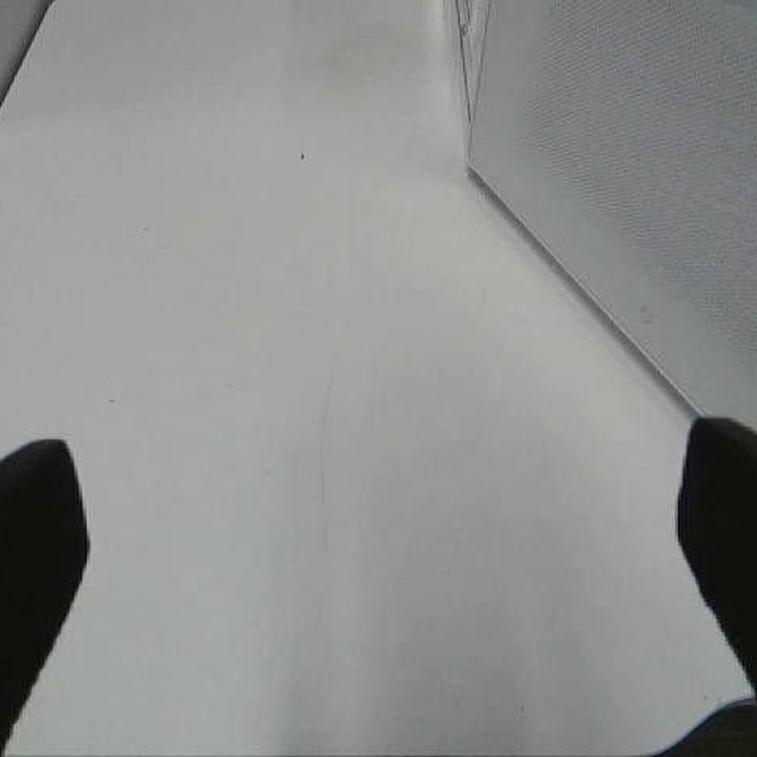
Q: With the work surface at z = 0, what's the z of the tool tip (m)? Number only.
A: 0.245
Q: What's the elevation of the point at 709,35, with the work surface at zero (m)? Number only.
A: 0.185
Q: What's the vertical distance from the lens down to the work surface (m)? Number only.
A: 0.359
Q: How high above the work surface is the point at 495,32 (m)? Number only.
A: 0.110
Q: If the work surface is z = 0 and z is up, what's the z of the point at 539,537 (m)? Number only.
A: 0.000
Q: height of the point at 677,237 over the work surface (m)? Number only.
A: 0.093
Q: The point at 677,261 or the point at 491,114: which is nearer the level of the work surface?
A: point at 491,114
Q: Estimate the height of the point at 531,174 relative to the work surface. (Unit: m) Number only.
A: 0.048
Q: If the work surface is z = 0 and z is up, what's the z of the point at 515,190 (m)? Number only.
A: 0.027
